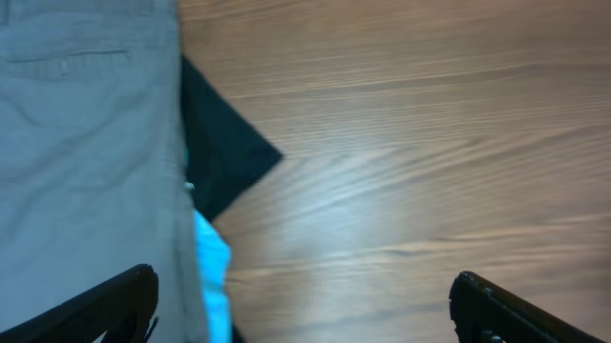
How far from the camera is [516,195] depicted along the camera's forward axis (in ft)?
1.31

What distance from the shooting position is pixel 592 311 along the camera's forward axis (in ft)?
1.23

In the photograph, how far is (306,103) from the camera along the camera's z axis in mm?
405

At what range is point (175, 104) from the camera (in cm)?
34.2

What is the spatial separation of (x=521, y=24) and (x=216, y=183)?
494 mm

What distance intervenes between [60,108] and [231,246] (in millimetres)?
237

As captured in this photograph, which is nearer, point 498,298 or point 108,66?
point 498,298

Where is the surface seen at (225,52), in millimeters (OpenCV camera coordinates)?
(-107, -159, 410)

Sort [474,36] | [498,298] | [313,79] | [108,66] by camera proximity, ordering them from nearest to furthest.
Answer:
[498,298] < [108,66] < [313,79] < [474,36]

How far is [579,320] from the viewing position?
37.2 cm

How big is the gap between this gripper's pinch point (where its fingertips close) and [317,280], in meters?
0.28

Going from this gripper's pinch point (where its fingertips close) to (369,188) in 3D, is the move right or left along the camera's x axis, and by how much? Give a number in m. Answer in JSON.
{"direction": "right", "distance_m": 0.080}

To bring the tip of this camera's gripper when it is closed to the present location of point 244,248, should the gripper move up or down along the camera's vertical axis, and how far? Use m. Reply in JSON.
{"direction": "down", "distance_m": 0.055}

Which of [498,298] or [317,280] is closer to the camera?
[498,298]

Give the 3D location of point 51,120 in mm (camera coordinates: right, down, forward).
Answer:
(-272, -55, 326)

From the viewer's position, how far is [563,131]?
425mm

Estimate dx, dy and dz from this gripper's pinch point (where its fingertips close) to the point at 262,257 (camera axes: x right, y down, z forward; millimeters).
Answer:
(-51, 66, 266)

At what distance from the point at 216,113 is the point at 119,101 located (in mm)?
103

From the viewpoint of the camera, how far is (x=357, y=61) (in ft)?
1.39

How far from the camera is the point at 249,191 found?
0.38 m

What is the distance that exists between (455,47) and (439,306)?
13.81 inches

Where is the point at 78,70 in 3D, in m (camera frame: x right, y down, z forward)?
(-0.251, -0.112, 0.338)

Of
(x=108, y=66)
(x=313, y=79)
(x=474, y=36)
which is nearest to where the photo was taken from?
(x=108, y=66)

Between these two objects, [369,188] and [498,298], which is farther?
[369,188]

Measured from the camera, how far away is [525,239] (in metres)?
0.39

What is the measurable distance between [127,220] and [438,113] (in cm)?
39.4

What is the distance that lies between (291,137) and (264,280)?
175mm
